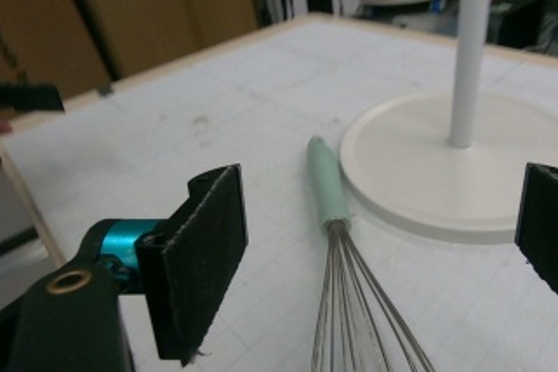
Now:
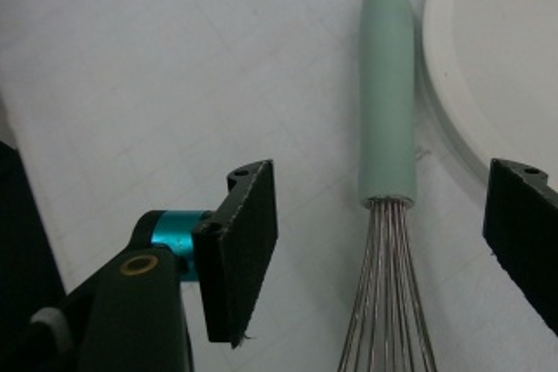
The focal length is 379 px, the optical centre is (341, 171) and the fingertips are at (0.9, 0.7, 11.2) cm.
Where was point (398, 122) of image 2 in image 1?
[335, 192]
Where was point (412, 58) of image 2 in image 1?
[337, 170]
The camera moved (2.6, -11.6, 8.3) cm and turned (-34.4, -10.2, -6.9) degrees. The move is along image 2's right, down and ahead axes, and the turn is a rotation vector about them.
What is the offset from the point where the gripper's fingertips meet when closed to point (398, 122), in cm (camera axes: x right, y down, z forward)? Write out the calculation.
In image 1: (335, 192)
Lens distortion: small
Corrected for the turn = (335, 192) rotated by (34.4, 10.2, 6.9) degrees = (423, -57)
Disparity in y = -57 - 122 = -179 px
Pixels from centre = -57 - 171 = -228 px
Depth = (focal length · move down - pixels from centre · move ahead) / disparity = (379 · (-11.6) - (-228) · 8.3) / (-179) = (-4396.4 - (-1892.4)) / (-179) = -2504 / (-179) = 14.0 cm
Right of the camera = (x - centre x) · depth / focal length = (398 - 341) · 14.0 / 379 = 2.1 cm
Down from the camera = (y - centre y) · depth / focal length = (122 - 171) · 14.0 / 379 = -1.8 cm
Offset = (right, down, depth) - fingertips = (2.1, -1.8, 14.0) - (0.9, 0.7, 11.2) = (1.2, -2.5, 2.8) cm
Between the fingers? no
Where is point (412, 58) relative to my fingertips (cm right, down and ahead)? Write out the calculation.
In image 1: (337, 170)
Lens distortion: small
Corrected for the turn = (337, 170) rotated by (34.4, 10.2, 6.9) degrees = (430, -88)
Disparity in y = -88 - 58 = -146 px
Pixels from centre = -88 - 171 = -259 px
Depth = (focal length · move down - pixels from centre · move ahead) / disparity = (379 · (-11.6) - (-259) · 8.3) / (-146) = (-4396.4 - (-2149.7)) / (-146) = -2246.7 / (-146) = 15.4 cm
Right of the camera = (x - centre x) · depth / focal length = (412 - 341) · 15.4 / 379 = 2.9 cm
Down from the camera = (y - centre y) · depth / focal length = (58 - 171) · 15.4 / 379 = -4.6 cm
Offset = (right, down, depth) - fingertips = (2.9, -4.6, 15.4) - (0.9, 0.7, 11.2) = (2.0, -5.3, 4.2) cm
Between the fingers? no
